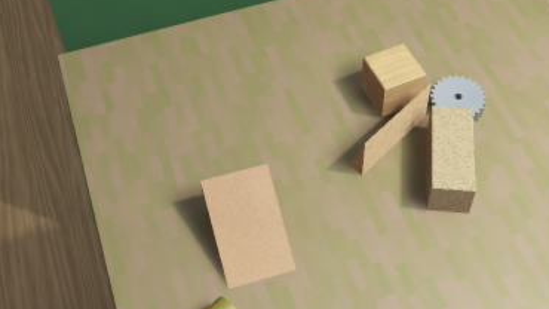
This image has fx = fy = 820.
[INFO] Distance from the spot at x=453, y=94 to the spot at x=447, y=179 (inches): 4.5
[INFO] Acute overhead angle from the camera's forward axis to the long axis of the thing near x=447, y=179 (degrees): 9
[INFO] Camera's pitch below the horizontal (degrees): 55
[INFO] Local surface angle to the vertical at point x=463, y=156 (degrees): 90
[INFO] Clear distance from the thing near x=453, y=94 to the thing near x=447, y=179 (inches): 0.2
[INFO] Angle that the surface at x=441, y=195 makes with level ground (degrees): 88
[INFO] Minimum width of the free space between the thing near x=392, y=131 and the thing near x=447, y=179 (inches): 0.4
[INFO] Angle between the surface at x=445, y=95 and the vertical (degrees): 89
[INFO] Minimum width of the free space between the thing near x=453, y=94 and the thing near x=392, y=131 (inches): 0.3
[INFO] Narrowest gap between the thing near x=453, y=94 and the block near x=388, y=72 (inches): 0.3
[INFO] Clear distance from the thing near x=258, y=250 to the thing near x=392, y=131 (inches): 3.0
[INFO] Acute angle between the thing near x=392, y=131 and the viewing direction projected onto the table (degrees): 47
